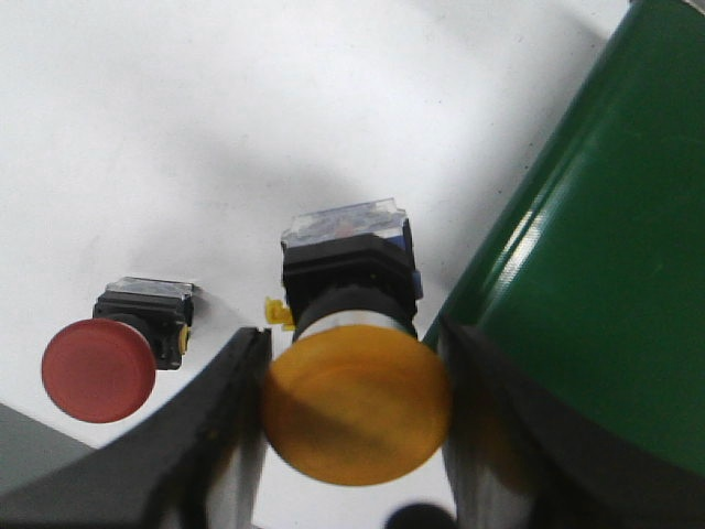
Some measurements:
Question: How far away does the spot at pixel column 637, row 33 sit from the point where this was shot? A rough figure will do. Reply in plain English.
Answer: Judging by eye, the spot at pixel column 637, row 33 is 0.19 m from the camera.

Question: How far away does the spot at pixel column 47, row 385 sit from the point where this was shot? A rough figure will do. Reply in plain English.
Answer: Judging by eye, the spot at pixel column 47, row 385 is 0.19 m from the camera.

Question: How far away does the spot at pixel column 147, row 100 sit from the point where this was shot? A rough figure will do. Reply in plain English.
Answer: Judging by eye, the spot at pixel column 147, row 100 is 0.24 m from the camera.

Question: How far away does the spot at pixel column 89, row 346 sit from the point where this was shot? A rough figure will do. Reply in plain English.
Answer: Judging by eye, the spot at pixel column 89, row 346 is 0.19 m from the camera.

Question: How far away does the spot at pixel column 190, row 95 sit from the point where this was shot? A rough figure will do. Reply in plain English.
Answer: Judging by eye, the spot at pixel column 190, row 95 is 0.25 m from the camera.

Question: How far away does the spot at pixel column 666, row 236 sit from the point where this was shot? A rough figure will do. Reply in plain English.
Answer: Judging by eye, the spot at pixel column 666, row 236 is 0.20 m from the camera.

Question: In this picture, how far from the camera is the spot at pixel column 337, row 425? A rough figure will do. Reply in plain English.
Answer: The range from the camera to the spot at pixel column 337, row 425 is 0.10 m.

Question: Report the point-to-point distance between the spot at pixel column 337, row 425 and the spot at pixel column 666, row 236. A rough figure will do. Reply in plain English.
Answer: A straight line from the spot at pixel column 337, row 425 to the spot at pixel column 666, row 236 would be 0.16 m long.

